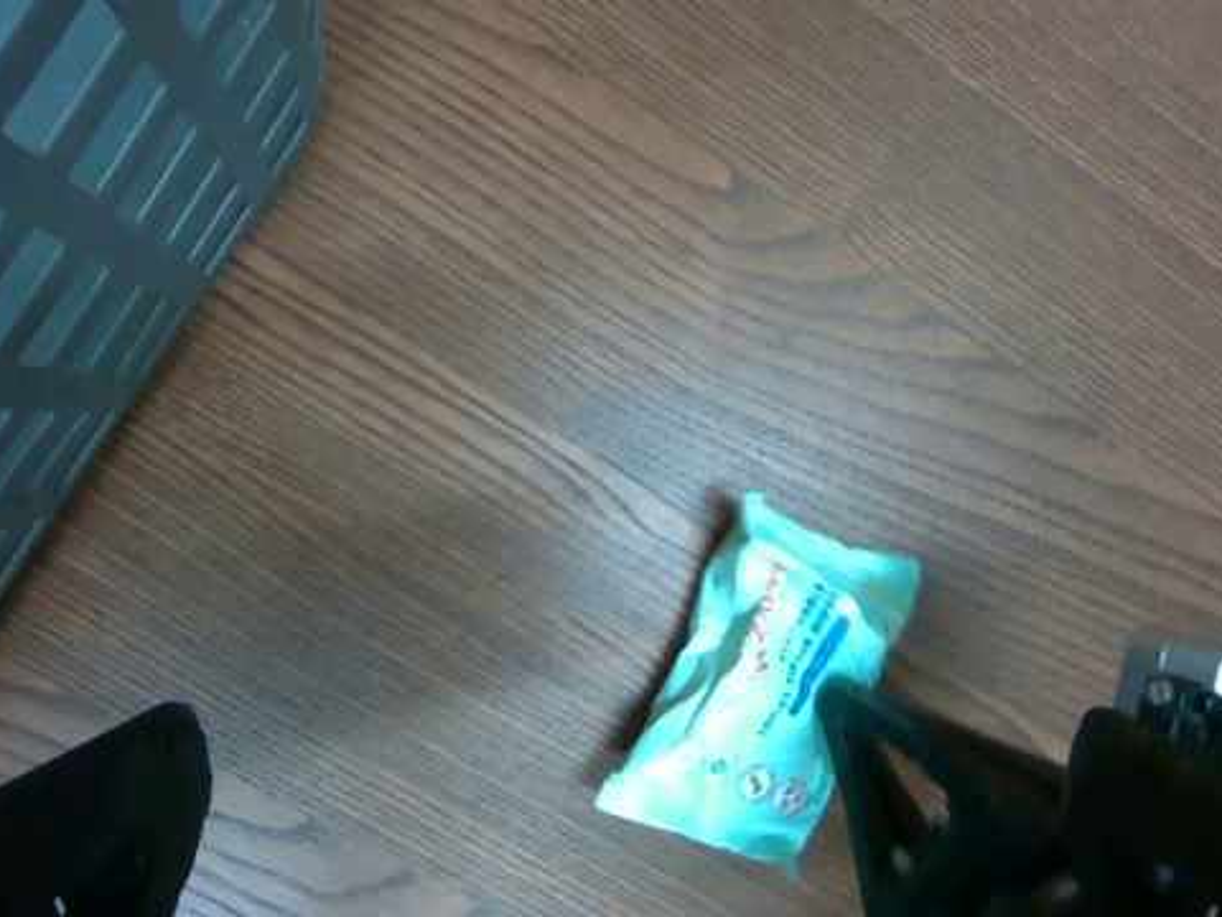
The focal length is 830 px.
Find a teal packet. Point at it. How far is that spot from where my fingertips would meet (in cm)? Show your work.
Where the fingertips would meet: at (619, 754), depth ≈ 9.5 cm
Teal packet: at (721, 780), depth ≈ 27.9 cm
Forward = object depth − fingertip depth = 27.9 − 9.5 = 18.4 cm
Right of the fingertips ≈ 3.3 cm
Down from the fingertips ≈ 7.4 cm
Total distance = √(forward² + right² + down²) = √(18.4² + 3.3² + 7.4²) = 20.1 cm
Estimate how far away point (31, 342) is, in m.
0.163
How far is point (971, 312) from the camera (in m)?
0.334
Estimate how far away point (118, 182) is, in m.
0.159
